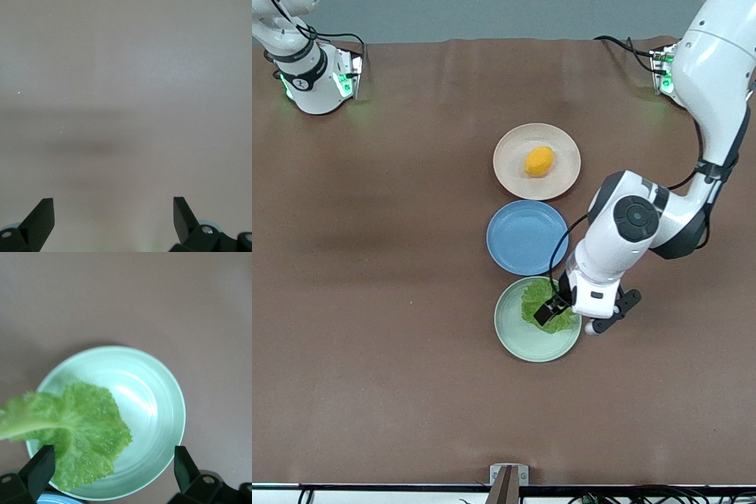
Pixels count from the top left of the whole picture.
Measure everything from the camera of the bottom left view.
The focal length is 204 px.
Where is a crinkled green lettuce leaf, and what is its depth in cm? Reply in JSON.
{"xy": [81, 433], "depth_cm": 24.1}
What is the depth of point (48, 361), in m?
0.24
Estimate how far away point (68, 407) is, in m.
0.23
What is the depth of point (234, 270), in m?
0.29
